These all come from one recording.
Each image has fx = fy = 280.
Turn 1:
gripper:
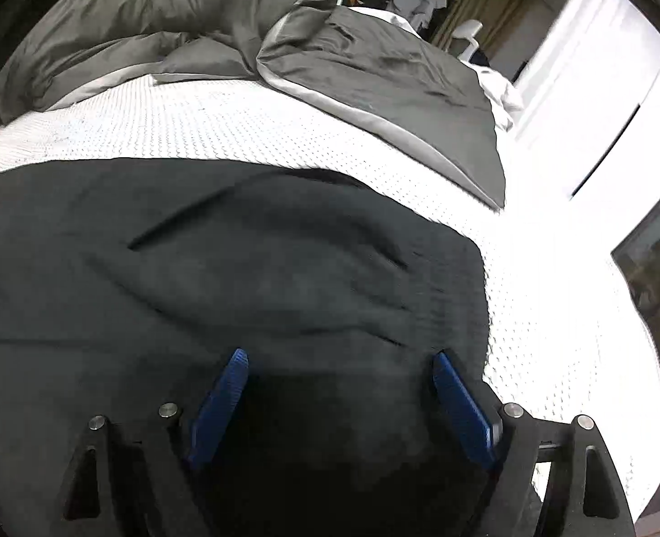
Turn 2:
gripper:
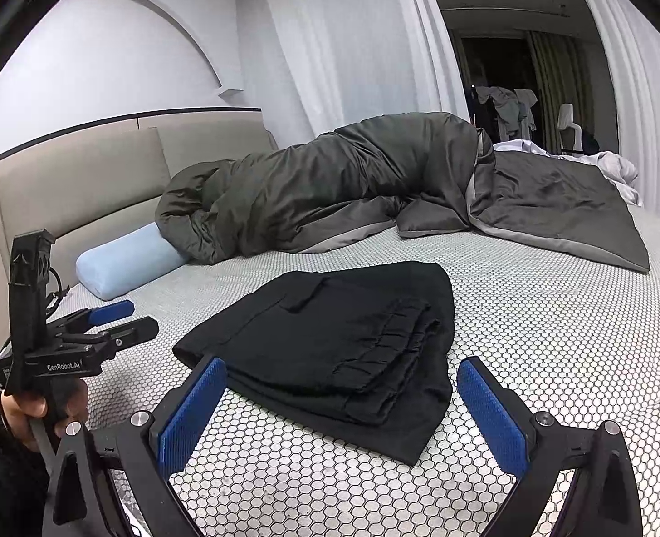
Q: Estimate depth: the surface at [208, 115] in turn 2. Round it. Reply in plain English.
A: Looks like 170 centimeters.
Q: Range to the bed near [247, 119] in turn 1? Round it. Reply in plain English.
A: Estimated at 32 centimeters.
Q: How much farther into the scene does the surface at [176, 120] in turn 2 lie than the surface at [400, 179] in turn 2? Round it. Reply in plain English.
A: Approximately 67 centimeters.
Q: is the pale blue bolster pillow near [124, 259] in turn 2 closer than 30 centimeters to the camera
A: No.
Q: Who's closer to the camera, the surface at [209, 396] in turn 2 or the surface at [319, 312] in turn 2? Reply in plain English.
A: The nearer one is the surface at [209, 396] in turn 2.
